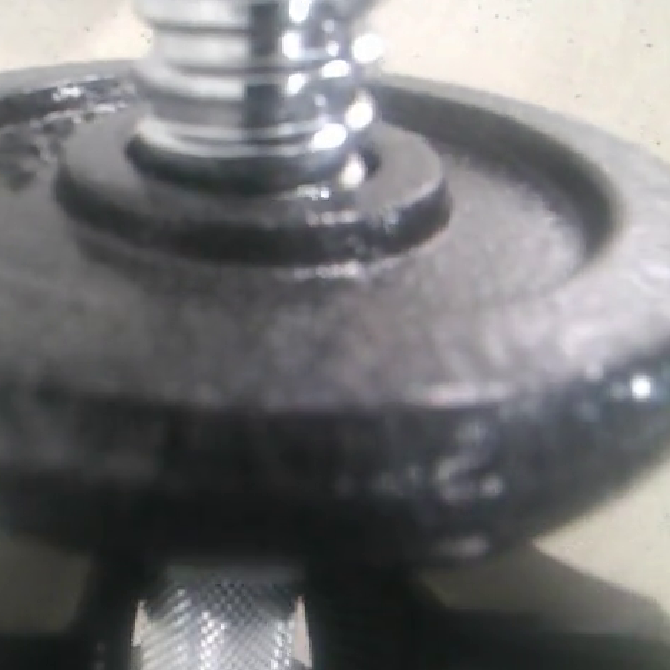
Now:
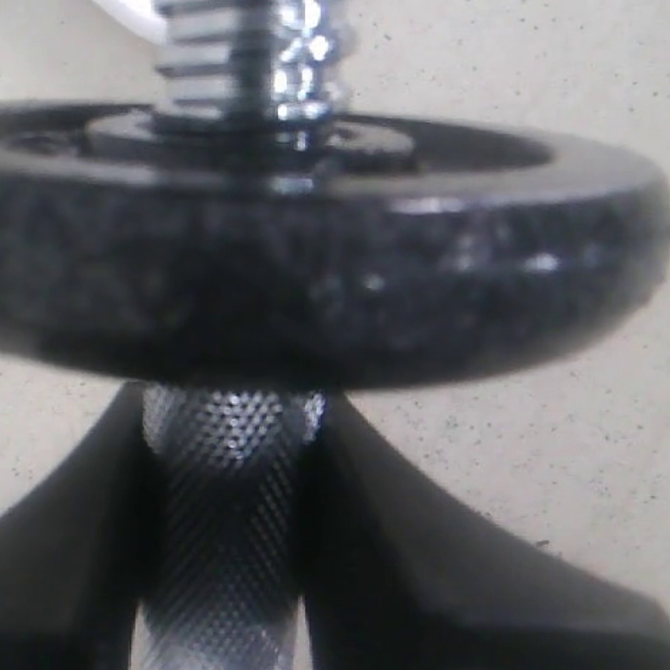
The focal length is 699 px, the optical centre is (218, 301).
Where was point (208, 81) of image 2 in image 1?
moved
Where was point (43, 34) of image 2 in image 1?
out of view
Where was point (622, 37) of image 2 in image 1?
out of view
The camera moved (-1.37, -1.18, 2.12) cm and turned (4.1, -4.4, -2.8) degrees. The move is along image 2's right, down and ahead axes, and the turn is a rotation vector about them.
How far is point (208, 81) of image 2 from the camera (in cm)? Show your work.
Match in image 1: it moved, so can't triangulate
Estimated depth ≈ 8.8 cm
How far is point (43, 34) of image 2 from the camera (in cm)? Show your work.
Match in image 1: out of view, so can't triangulate
Estimated depth ≈ 27.5 cm
